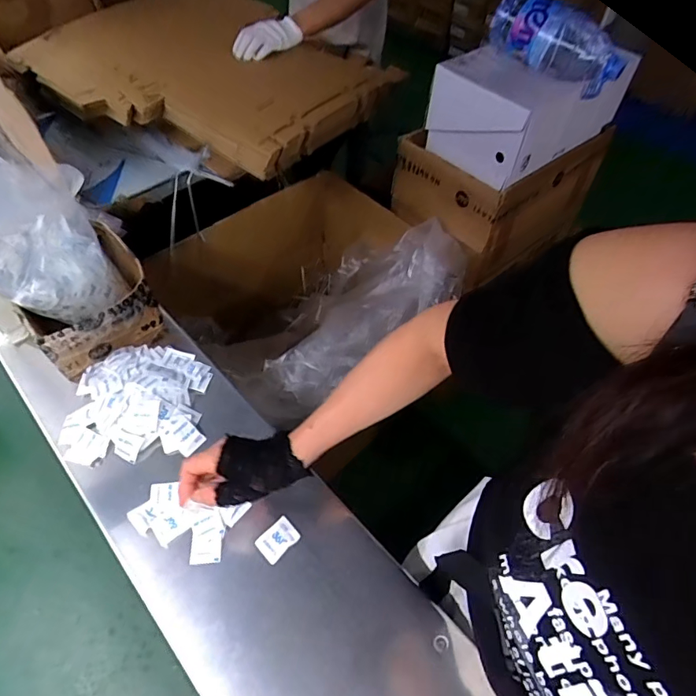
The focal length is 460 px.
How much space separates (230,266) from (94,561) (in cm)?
79.5

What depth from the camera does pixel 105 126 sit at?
1015mm

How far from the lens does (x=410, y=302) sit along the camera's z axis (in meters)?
0.913

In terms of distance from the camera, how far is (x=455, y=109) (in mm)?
847

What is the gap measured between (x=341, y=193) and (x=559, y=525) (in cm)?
102.1

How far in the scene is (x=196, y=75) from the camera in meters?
1.115

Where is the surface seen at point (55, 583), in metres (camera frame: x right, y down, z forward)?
(-0.350, 0.281, 0.549)

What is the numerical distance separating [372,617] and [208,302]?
2.936 ft

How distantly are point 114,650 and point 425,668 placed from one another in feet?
1.121

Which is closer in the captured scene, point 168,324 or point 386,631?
point 386,631

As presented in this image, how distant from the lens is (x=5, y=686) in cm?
49.1

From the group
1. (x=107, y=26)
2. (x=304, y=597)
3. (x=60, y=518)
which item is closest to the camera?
(x=304, y=597)

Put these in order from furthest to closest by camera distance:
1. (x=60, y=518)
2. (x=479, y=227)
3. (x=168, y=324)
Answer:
1. (x=479, y=227)
2. (x=168, y=324)
3. (x=60, y=518)

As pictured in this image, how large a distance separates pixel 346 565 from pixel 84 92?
3.545 ft

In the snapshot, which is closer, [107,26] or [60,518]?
[60,518]

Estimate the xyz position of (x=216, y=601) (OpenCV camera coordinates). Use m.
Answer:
(-0.147, 0.282, 0.510)

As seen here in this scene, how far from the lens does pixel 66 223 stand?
68.0 cm

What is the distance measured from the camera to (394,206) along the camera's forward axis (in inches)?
41.97

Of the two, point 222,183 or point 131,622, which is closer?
point 131,622

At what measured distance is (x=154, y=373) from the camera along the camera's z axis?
0.657m

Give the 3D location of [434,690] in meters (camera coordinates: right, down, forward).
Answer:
(0.089, 0.353, 0.472)

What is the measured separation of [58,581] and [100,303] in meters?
0.364

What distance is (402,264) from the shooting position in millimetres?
993
